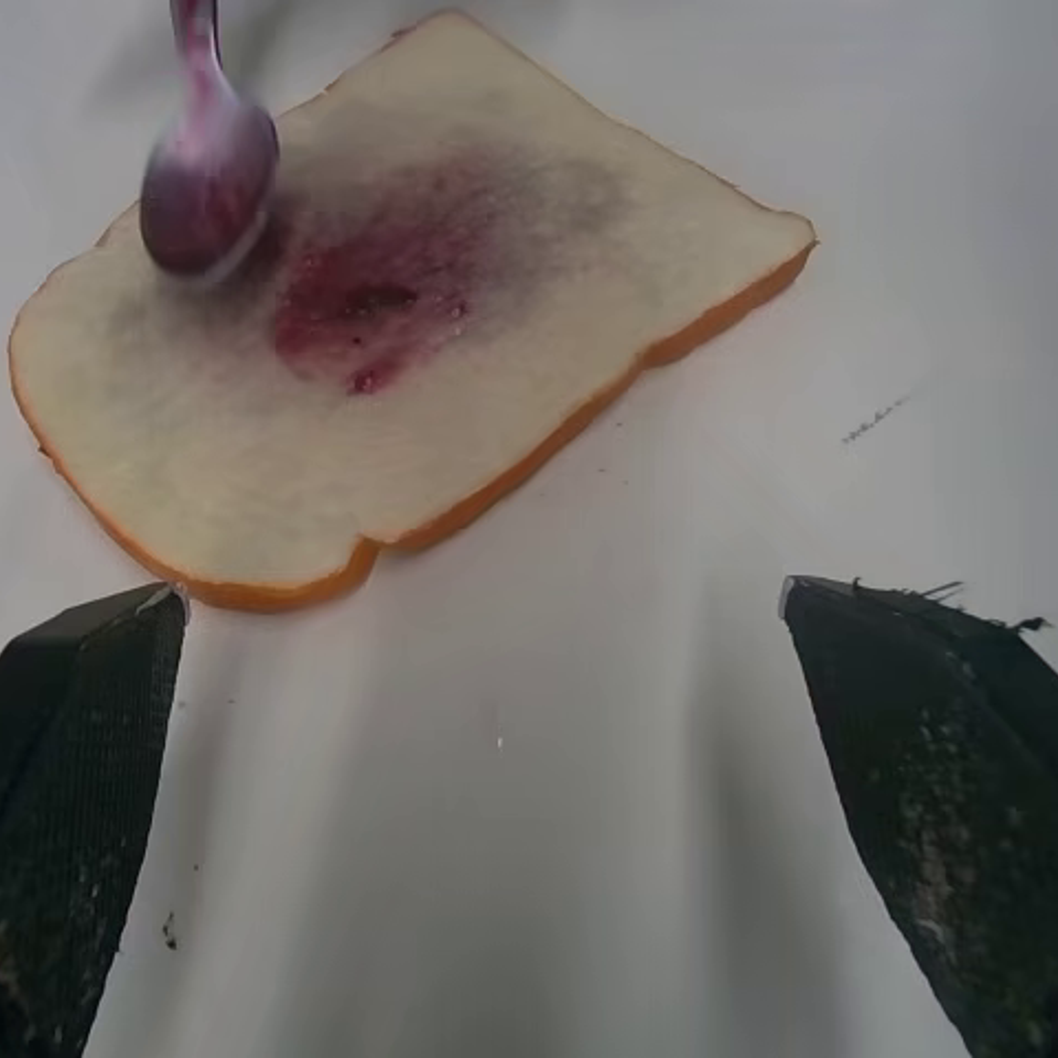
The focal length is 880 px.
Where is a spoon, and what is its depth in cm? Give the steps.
Pixel: (203, 186)
Endpoints: (163, 132), (278, 151)
Size in pixels = √((278 - 163)² + (151 - 132)²) = 117 px
True size ≈ 2.3 cm
Depth = focal length · true size / size in pixels = 880 · 2.3 / 117 = 17.3 cm
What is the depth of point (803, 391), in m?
0.15
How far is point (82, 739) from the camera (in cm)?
7.5
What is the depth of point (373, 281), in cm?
16.4
